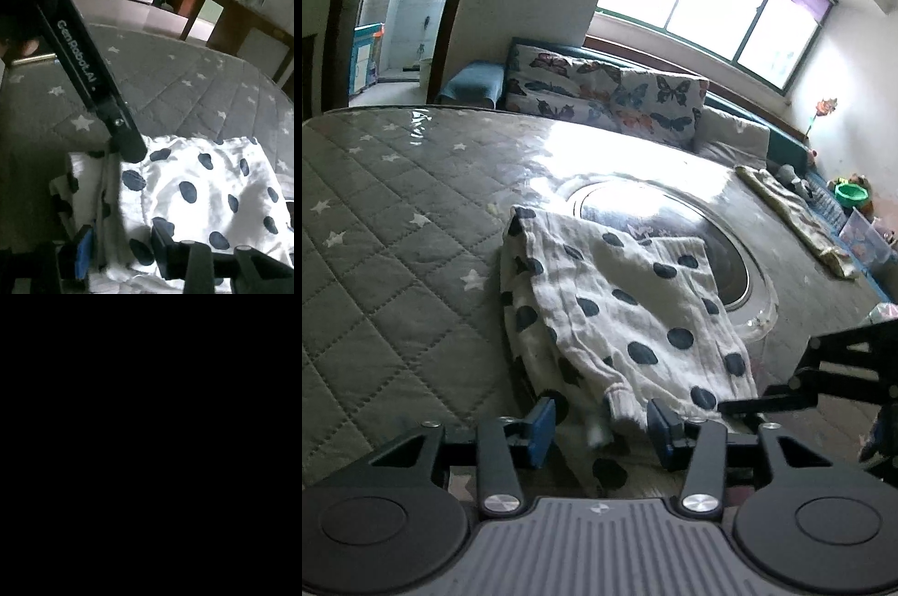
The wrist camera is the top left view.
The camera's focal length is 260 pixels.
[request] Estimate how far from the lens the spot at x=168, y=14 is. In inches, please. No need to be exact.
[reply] 149 in.
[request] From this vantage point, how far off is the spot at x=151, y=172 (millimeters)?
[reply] 189 mm.
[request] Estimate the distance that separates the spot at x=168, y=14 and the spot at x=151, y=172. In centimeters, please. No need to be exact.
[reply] 422 cm.
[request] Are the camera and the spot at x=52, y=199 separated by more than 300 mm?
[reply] Nope.
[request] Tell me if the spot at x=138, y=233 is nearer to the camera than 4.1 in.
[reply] Nope.
